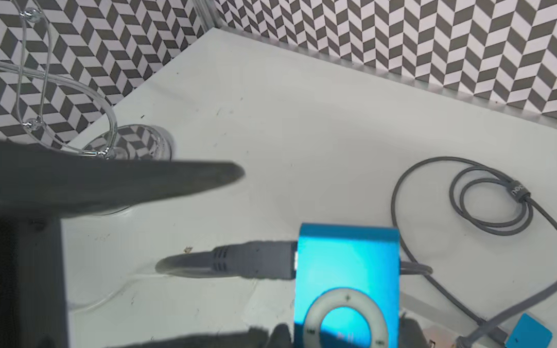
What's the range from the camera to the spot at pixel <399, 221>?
Approximately 41.7 centimeters.
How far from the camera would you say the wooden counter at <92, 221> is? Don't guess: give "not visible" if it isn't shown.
not visible
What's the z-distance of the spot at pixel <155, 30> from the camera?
Approximately 71.2 centimeters.
